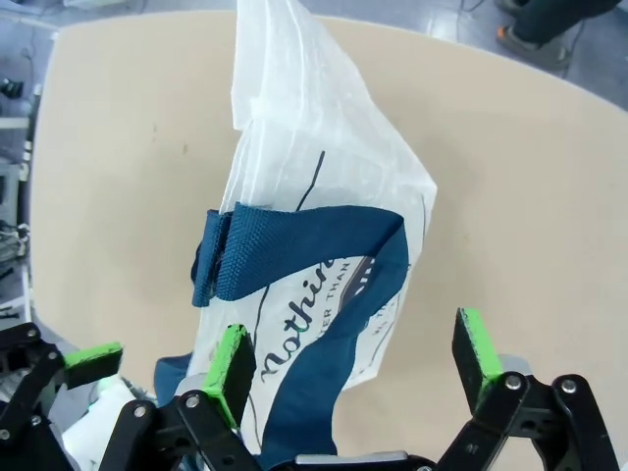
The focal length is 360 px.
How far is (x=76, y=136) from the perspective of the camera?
0.511 m

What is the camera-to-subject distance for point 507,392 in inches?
3.33

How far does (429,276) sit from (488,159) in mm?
143

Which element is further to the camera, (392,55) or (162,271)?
(162,271)

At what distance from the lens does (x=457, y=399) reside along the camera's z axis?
0.386 metres

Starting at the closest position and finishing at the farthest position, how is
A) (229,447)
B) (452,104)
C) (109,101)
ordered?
(229,447), (452,104), (109,101)

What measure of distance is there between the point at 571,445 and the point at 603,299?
375 mm

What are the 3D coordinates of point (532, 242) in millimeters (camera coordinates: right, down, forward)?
(243, -3, 338)

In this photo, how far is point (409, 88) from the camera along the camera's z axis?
35.3cm

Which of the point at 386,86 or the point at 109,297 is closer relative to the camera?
the point at 386,86

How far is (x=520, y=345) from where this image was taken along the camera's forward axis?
1.165 feet

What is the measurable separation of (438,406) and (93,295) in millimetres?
565

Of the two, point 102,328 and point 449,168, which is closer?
point 449,168

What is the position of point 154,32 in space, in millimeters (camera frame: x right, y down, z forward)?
(-231, -319, 437)

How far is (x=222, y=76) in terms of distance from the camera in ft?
1.368

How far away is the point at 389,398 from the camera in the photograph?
413 millimetres

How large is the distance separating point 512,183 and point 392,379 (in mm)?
266

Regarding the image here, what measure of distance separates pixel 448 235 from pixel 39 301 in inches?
30.71

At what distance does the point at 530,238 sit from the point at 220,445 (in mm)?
373

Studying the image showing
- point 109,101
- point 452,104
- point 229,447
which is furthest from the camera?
point 109,101

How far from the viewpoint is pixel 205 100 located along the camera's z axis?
429 millimetres

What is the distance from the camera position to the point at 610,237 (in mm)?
306

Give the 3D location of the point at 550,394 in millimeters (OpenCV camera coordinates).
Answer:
(75, 46, 86)
